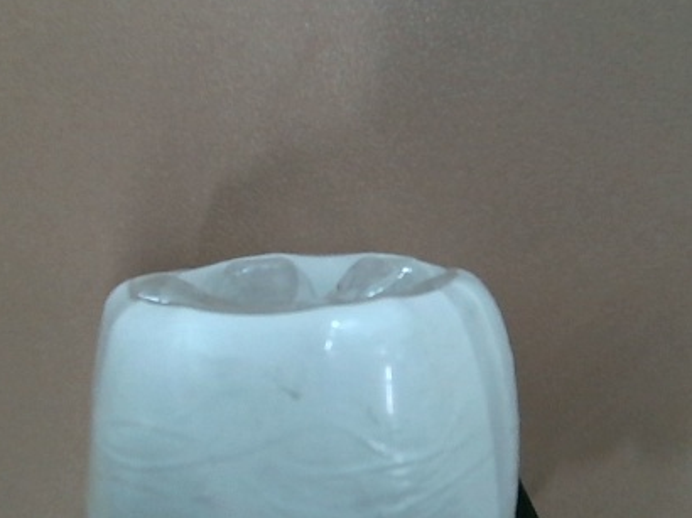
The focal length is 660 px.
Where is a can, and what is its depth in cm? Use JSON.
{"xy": [299, 419], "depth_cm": 11.4}
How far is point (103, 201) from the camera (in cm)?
15.3
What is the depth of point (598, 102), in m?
0.144
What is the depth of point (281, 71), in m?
0.147
